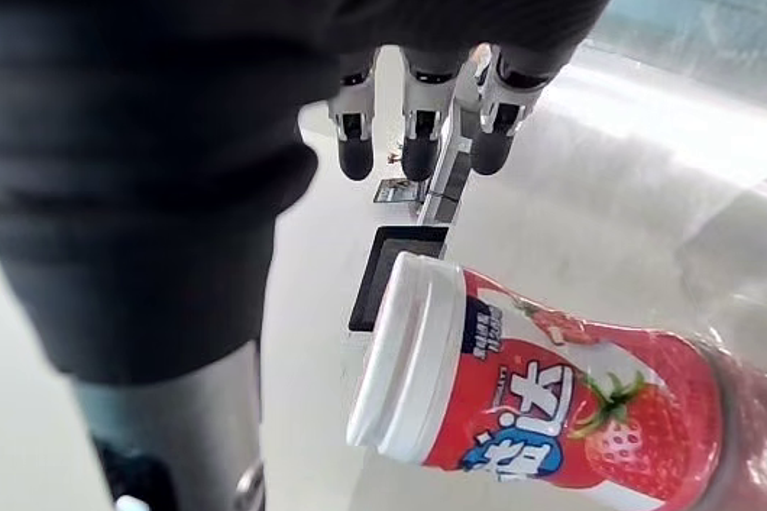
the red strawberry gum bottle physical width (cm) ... 5
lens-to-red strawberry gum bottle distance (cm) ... 12
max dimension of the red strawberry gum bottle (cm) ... 11
